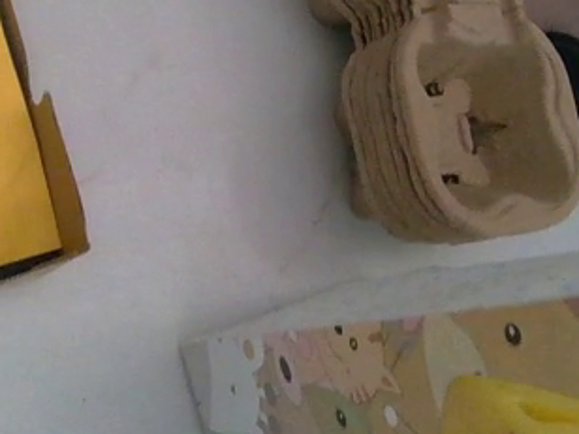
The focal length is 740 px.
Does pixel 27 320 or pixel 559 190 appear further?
pixel 559 190

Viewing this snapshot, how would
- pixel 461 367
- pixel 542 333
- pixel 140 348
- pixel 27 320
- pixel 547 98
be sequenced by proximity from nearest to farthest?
pixel 542 333 → pixel 461 367 → pixel 27 320 → pixel 140 348 → pixel 547 98

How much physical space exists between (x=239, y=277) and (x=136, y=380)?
0.069m

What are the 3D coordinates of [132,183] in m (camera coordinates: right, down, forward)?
(-0.072, -0.015, 0.333)

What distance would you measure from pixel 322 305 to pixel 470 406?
0.699 feet

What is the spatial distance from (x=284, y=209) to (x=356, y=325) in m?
0.161

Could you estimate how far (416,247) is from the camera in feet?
1.365

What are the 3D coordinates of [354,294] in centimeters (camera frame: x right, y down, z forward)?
(2.6, 3.1, 31.4)

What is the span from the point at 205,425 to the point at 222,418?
0.064 feet

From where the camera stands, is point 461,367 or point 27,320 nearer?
point 461,367

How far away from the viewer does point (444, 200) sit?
0.324 metres

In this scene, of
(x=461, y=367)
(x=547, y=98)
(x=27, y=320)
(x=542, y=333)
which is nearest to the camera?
(x=542, y=333)

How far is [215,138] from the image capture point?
1.182 feet

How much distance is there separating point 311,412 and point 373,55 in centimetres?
17.3

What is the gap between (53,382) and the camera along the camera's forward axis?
29.9 cm

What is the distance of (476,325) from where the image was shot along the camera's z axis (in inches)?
7.01

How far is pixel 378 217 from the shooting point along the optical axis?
352mm

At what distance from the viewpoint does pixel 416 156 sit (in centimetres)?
32.1

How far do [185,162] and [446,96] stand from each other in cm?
14.1

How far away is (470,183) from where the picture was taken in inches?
15.26

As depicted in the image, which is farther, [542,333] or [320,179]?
[320,179]

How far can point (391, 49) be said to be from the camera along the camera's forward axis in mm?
332

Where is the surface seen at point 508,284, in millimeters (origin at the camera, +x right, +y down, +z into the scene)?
(57, 17, 207)
